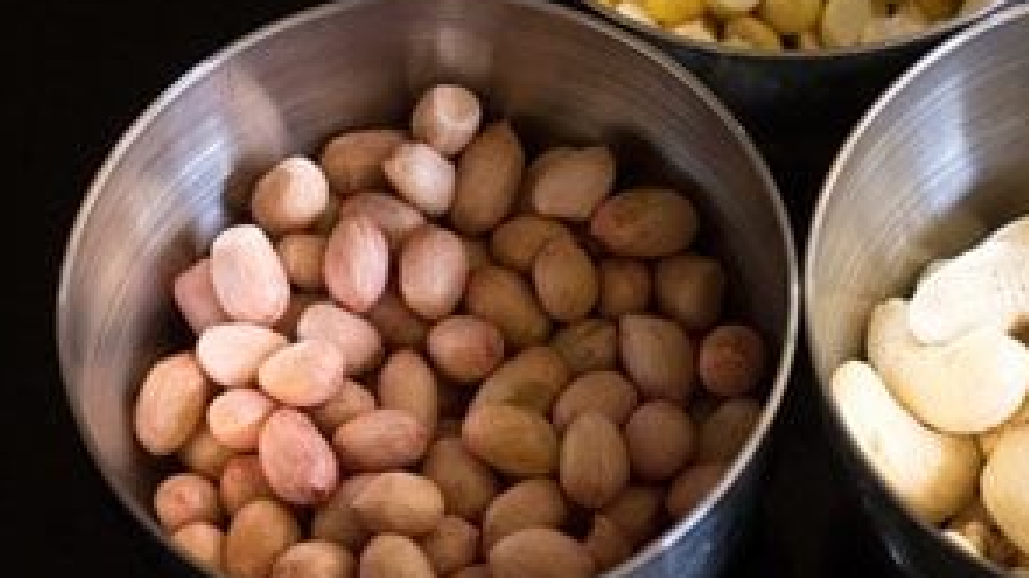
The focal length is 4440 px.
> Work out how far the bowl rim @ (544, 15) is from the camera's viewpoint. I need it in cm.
53.5 cm.
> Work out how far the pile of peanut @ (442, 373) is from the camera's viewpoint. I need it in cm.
53.3 cm.
